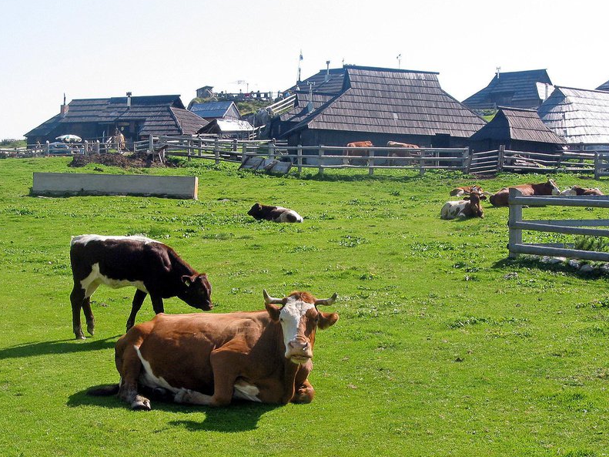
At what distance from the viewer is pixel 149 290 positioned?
12221mm

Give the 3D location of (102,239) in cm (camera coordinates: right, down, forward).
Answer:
(-316, 17, 1245)

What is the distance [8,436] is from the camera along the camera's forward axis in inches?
304

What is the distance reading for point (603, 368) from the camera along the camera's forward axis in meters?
9.31

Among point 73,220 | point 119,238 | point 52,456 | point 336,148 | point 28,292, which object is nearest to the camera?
point 52,456

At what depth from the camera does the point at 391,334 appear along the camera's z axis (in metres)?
11.5

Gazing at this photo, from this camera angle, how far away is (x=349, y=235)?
823 inches

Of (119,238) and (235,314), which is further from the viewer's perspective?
(119,238)

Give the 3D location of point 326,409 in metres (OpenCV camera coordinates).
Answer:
(0.24, 1.92, 8.45)

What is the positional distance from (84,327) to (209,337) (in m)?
4.33

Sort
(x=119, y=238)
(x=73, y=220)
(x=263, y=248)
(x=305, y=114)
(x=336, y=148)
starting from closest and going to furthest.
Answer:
(x=119, y=238) < (x=263, y=248) < (x=73, y=220) < (x=336, y=148) < (x=305, y=114)

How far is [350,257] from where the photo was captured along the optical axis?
705 inches

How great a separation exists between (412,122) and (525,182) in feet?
62.0

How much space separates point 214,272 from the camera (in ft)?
55.1

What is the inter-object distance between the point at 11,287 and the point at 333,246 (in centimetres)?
749

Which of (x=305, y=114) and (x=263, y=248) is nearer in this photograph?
(x=263, y=248)

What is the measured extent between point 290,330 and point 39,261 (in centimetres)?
1181

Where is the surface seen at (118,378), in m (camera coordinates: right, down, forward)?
(-2.28, 1.85, 9.76)

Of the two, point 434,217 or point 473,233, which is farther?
point 434,217

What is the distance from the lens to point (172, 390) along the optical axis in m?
9.06

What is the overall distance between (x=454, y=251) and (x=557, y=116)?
43.2m

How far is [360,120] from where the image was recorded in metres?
50.1

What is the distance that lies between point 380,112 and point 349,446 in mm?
45067
